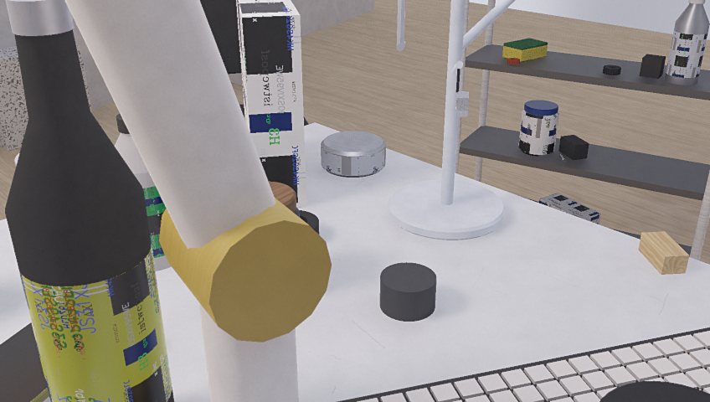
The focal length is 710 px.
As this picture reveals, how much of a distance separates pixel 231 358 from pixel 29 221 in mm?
132

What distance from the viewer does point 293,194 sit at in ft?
2.066

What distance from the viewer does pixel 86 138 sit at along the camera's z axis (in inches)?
15.13

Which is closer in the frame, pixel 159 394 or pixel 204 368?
pixel 159 394

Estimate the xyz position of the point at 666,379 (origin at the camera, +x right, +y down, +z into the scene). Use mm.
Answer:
(231, 132, 523)

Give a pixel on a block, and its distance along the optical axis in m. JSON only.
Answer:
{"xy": [663, 253], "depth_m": 0.684}

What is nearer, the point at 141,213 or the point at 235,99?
the point at 235,99

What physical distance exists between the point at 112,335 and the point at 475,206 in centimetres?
47.3

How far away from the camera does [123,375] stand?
429 mm

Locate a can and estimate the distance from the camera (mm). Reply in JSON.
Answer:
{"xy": [353, 154], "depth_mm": 883}

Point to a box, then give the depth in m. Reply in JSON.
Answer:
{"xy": [274, 89], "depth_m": 0.756}

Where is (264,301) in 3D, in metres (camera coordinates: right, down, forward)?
(-0.044, 0.048, 0.339)

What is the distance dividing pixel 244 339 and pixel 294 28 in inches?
18.18

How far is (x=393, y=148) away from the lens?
288.5 centimetres

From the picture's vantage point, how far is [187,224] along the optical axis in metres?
0.327

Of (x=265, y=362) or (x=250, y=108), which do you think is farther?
(x=250, y=108)

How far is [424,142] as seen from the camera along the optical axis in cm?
294.4

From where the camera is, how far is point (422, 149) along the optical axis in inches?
113.20

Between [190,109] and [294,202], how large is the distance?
0.336 metres

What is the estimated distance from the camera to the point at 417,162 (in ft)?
3.094

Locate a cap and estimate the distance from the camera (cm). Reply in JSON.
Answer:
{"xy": [408, 291], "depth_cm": 60.5}
